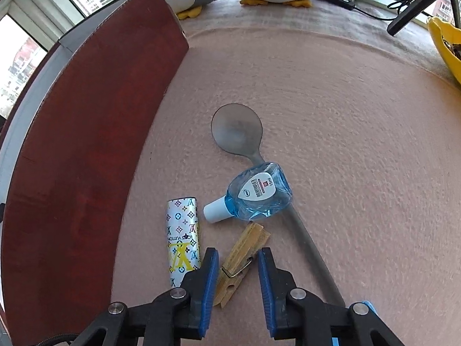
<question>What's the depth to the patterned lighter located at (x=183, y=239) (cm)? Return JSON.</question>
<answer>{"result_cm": 13.1}</answer>
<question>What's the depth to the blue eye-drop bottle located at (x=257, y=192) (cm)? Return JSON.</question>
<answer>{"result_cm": 11.6}</answer>
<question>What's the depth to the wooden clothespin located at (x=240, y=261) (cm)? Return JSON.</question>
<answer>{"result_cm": 12.3}</answer>
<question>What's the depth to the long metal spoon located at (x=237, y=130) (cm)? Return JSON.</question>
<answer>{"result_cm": 14.2}</answer>
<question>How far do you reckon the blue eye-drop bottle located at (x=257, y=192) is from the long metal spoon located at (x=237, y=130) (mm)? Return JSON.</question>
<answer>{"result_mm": 54}</answer>
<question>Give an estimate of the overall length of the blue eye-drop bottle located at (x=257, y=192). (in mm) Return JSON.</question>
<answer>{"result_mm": 56}</answer>
